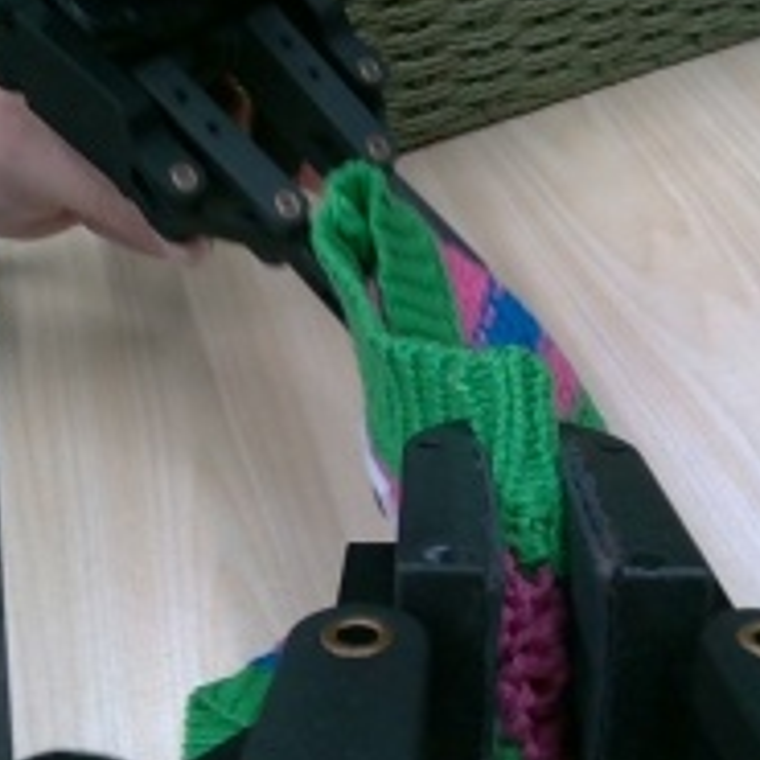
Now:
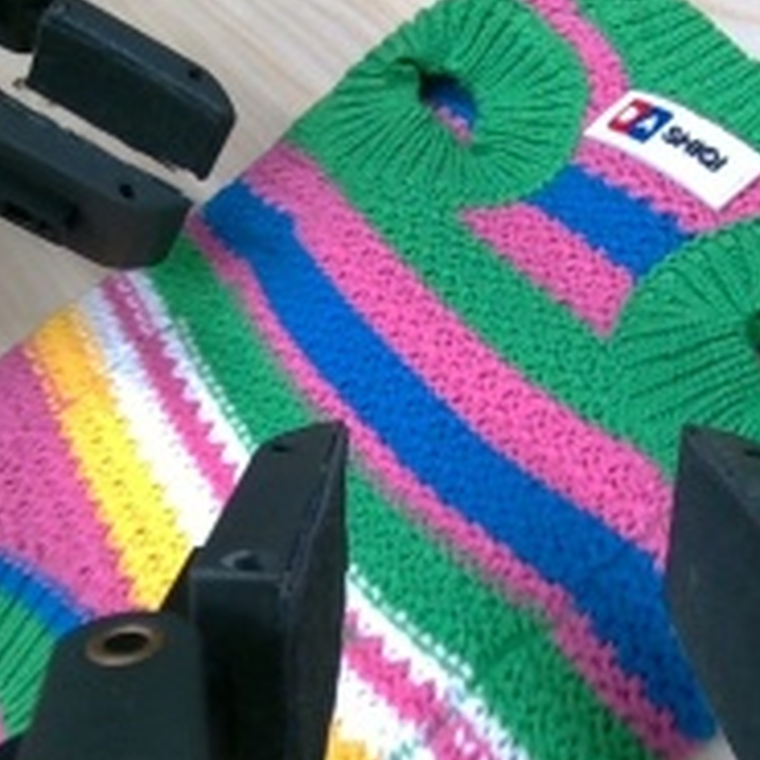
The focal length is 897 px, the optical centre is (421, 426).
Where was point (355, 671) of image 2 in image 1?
out of view
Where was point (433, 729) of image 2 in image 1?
out of view
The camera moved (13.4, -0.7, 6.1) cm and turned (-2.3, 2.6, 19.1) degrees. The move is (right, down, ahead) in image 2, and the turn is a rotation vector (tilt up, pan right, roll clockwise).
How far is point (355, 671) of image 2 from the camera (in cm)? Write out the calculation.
Match in image 1: out of view, so can't triangulate
Depth ≈ 14.5 cm
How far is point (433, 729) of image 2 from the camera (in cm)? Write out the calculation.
Match in image 1: out of view, so can't triangulate
Depth ≈ 13.7 cm
